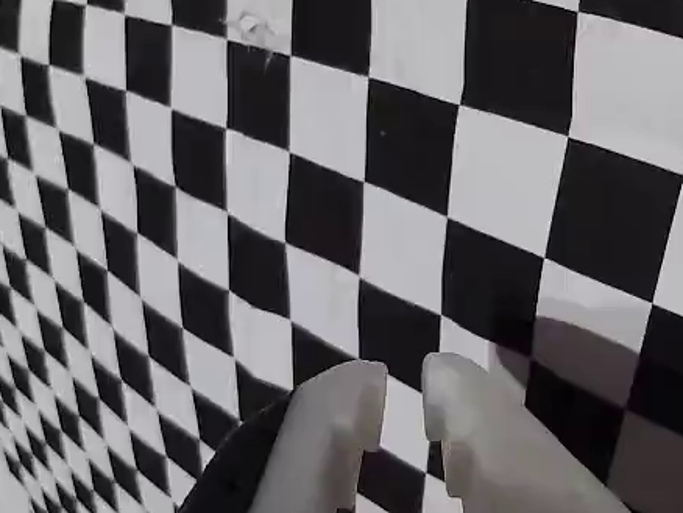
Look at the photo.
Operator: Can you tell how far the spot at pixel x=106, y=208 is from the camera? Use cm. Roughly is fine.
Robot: Its depth is about 23 cm.
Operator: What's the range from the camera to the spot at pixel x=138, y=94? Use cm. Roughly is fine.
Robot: About 20 cm from the camera.
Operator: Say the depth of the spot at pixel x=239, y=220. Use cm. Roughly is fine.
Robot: It's 19 cm away.
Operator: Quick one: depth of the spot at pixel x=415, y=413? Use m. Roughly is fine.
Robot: The camera is 0.17 m from the spot at pixel x=415, y=413.
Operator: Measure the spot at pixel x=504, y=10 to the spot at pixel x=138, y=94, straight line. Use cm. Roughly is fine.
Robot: About 11 cm, straight-line.
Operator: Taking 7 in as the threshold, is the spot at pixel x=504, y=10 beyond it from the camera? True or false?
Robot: False
